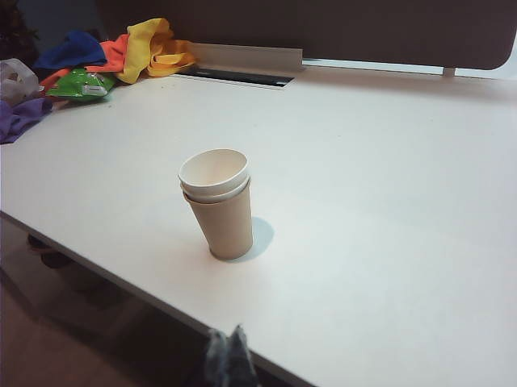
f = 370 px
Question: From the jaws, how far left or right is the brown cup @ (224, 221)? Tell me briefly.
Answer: Best guess: 37 millimeters to the left.

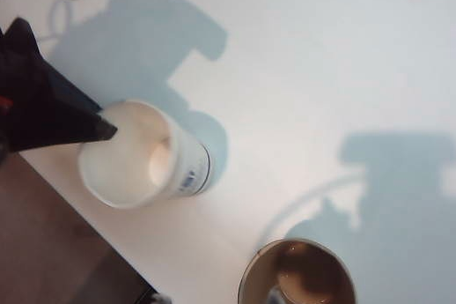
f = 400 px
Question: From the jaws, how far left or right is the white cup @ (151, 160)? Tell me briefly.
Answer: Best guess: 93 millimeters to the left.

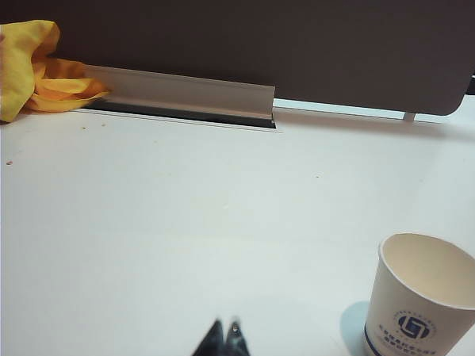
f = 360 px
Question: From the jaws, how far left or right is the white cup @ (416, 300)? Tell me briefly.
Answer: Best guess: 102 millimeters to the right.

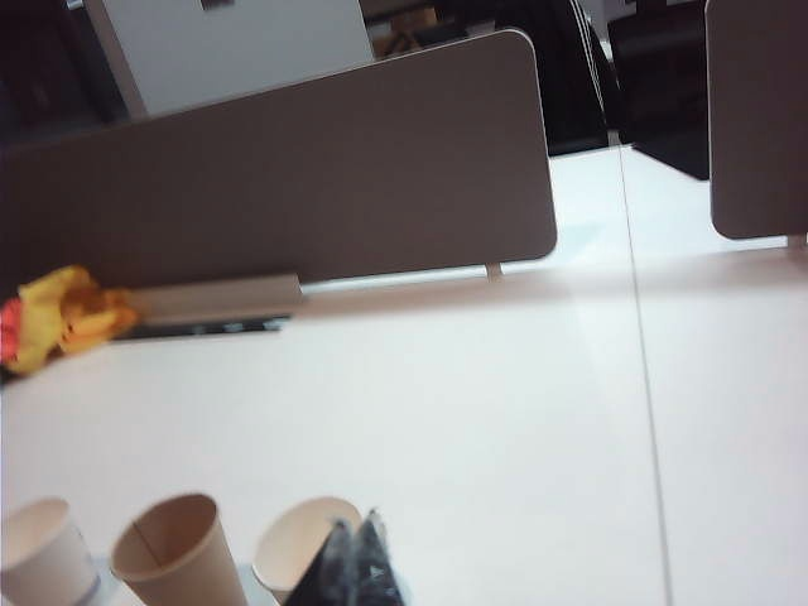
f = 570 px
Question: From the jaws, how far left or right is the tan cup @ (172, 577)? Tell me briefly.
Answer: Best guess: 149 millimeters to the left.

